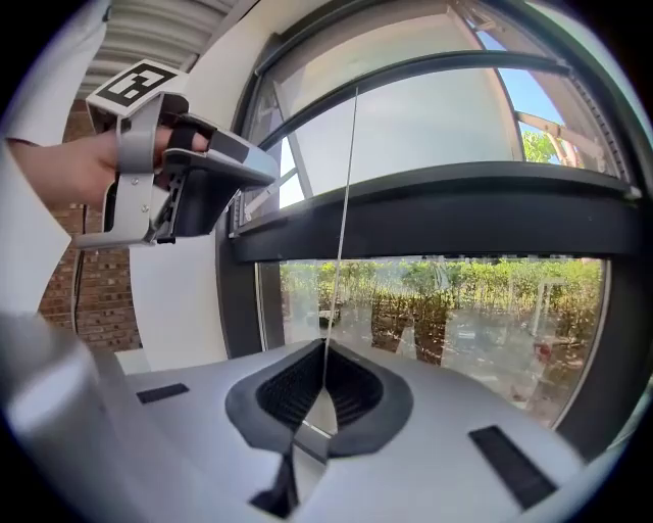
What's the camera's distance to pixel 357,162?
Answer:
Close to 50.1 cm.
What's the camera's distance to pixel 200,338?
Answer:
Close to 35.7 cm.
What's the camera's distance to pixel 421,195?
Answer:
Close to 14.7 cm.
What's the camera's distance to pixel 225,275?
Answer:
Close to 41.6 cm.
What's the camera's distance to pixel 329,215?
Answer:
Close to 22.2 cm.
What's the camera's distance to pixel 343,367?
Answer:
Close to 8.3 cm.
